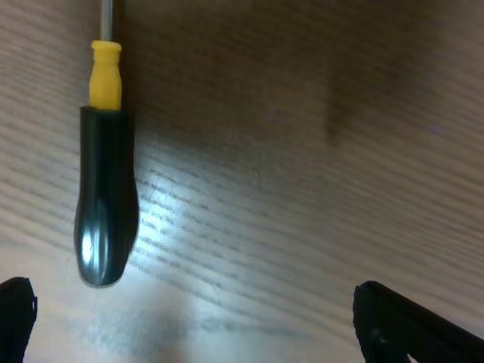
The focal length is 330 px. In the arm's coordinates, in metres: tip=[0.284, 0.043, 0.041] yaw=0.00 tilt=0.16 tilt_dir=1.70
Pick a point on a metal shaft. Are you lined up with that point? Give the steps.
Metal shaft: pixel (110, 25)
Where the gripper would land: (195, 220)
Offset right in the picture ≈ -0.033 m
Offset up in the picture ≈ 0.080 m
Picture right, in the arm's axes = (cos(yaw), sin(yaw)) = (cos(0.00), sin(0.00)) = (1.000, 0.000)
Picture up, in the arm's axes = (-sin(yaw), cos(yaw)) = (0.000, 1.000)
Move = offset right × picture right + offset up × picture up = -0.033 × (1.000, 0.000) + 0.080 × (0.000, 1.000) = (-0.033, 0.080) m
Target = tip + move = (0.284, 0.043) + (-0.033, 0.080) = (0.251, 0.123) m
Length of the move = √((-0.033)² + 0.080²) = 0.087 m
Lined up (within 0.02 m)? 0.087 ≥ 0.02, so no
